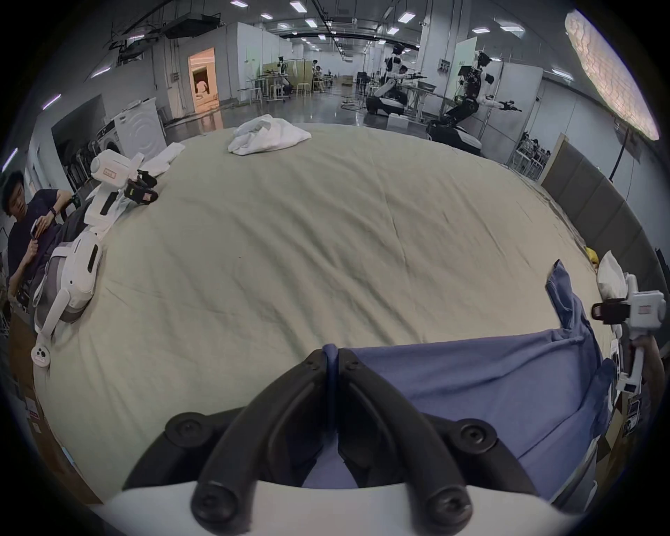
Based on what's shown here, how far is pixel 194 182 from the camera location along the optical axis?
34.4 centimetres

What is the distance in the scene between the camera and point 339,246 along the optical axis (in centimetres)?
24.6

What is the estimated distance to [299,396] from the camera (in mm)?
68

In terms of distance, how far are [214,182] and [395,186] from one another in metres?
0.37

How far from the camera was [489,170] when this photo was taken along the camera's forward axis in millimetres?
545

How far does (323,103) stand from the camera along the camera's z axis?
3343mm

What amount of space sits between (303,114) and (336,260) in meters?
3.65

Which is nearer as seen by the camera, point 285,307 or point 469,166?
point 285,307

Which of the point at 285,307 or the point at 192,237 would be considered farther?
the point at 192,237

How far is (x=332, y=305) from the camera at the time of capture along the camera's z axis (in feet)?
0.65

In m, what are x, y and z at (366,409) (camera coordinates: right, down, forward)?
(0.012, 0.055, 0.063)

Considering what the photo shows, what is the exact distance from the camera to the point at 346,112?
2.87 m

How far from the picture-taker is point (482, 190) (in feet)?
1.34

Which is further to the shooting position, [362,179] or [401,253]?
[362,179]

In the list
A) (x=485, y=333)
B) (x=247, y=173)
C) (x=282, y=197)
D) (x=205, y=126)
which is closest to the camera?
(x=485, y=333)

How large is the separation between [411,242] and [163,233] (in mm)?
395

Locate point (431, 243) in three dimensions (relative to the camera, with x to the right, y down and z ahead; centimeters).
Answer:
(14.0, -3.7, 26.4)

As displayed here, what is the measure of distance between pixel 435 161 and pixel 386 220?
379mm

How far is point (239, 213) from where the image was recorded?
0.907ft

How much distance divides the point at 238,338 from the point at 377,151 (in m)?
0.52

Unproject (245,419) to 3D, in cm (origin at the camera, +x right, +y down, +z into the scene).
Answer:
(-3.0, 5.1, 4.9)

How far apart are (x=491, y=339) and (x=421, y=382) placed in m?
0.10

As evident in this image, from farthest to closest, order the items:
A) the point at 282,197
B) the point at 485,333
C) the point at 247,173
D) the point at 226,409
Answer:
the point at 247,173 > the point at 282,197 > the point at 485,333 > the point at 226,409
